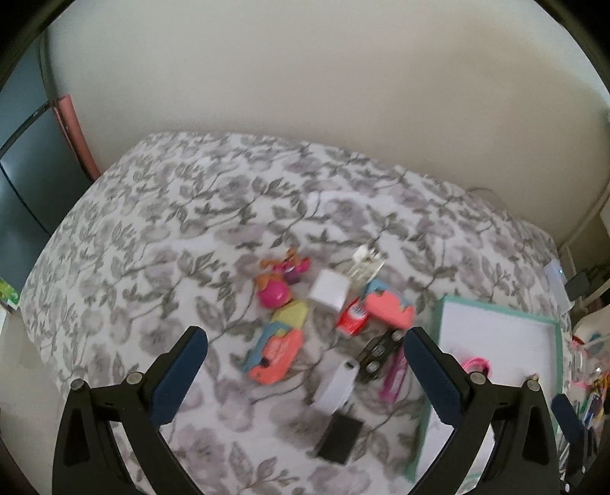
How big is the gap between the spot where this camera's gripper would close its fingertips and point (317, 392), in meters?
0.134

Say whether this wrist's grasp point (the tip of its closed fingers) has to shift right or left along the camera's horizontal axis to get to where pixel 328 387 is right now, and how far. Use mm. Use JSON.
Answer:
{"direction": "right", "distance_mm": 22}

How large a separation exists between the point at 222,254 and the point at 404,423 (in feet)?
1.060

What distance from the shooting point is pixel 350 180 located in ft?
1.330

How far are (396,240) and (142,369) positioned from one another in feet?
1.323

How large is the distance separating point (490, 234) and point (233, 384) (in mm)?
490

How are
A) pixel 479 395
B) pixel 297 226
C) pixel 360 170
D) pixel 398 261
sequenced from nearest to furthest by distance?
pixel 479 395 < pixel 398 261 < pixel 297 226 < pixel 360 170

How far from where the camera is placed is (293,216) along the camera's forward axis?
0.360 m

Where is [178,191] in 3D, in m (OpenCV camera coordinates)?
(-0.249, -0.139, 0.405)

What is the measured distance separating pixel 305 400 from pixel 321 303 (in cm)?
11.2

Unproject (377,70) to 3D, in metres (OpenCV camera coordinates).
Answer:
(0.141, -0.368, 0.322)

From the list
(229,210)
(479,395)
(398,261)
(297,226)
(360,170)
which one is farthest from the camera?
(360,170)

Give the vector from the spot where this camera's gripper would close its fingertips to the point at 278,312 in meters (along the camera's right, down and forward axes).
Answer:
(-0.029, 0.024, 0.136)

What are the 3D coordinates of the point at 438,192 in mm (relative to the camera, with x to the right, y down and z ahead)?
(269, -139, 398)

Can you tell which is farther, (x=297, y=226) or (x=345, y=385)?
(x=297, y=226)

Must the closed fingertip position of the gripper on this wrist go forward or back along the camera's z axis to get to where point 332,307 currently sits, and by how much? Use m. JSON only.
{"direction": "forward", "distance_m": 0.127}

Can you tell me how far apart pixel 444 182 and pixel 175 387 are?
537mm

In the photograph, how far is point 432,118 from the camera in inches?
13.92

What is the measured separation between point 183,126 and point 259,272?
23.54 inches

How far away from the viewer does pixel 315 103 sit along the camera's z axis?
424 mm

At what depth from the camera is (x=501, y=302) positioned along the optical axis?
272 mm

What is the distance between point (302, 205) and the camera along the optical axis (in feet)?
1.215

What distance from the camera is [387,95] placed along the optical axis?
1.167 ft

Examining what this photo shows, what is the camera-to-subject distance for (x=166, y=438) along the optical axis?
7.15 inches

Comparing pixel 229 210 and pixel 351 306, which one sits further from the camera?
pixel 229 210

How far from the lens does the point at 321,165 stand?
43.2 centimetres

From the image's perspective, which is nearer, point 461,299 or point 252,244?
point 461,299
